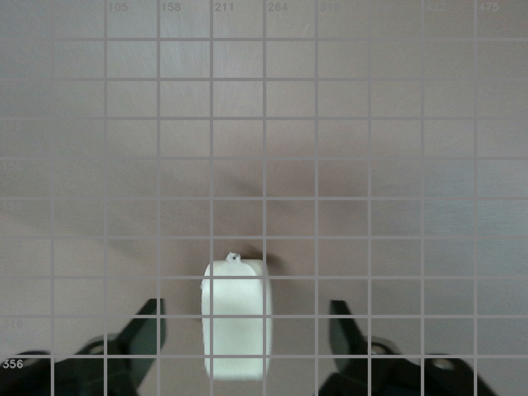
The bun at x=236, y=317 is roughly four centimetres across.
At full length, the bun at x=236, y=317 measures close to seven centimetres.
